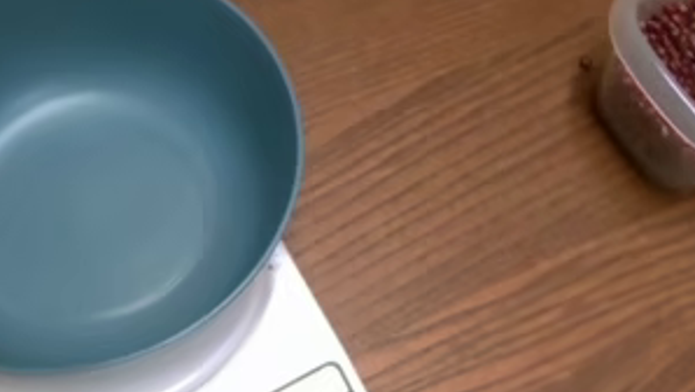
From where the picture was taken, the spot at pixel <567, 320> is about 37 cm away.
From where the picture was taken, the spot at pixel <469, 101> is about 42 cm away.
From where the picture was taken, the spot at pixel <665, 29> is about 40 cm away.
From where the picture was taken, the spot at pixel <260, 22> is about 43 cm away.
From where the picture was taken, the spot at pixel <22, 295> is about 30 cm away.
From where the picture was taken, the spot at pixel <22, 213> is about 31 cm away.
